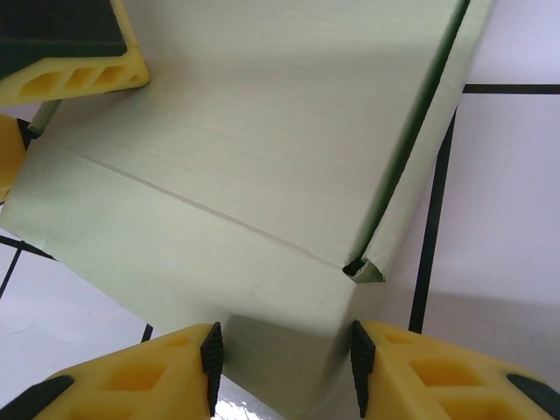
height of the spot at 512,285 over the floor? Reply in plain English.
It's 0.000 m up.
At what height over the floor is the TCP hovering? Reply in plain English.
The tips are 0.029 m up.
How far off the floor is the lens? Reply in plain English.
It's 0.122 m up.
